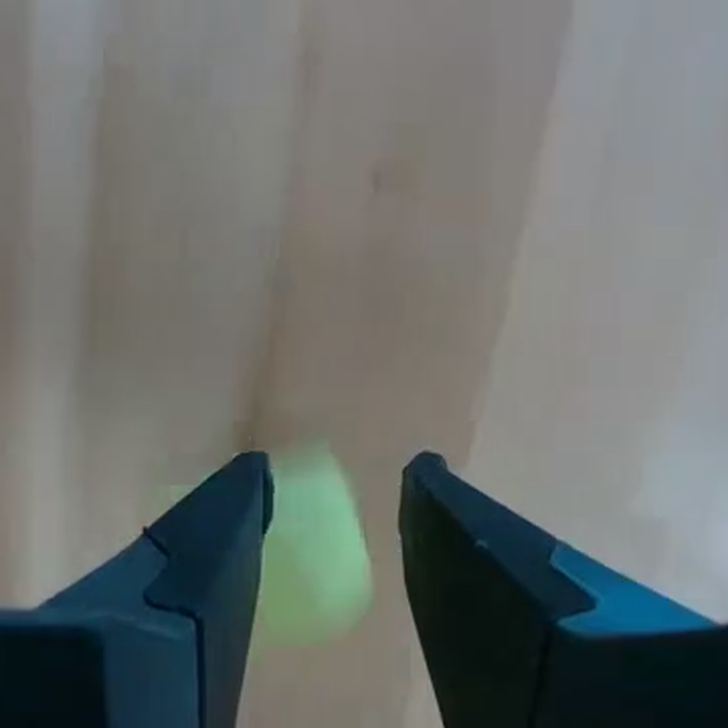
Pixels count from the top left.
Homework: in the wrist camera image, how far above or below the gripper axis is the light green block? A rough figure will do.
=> 3 centimetres down.
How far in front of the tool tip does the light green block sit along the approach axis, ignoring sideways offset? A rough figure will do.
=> 3 centimetres.
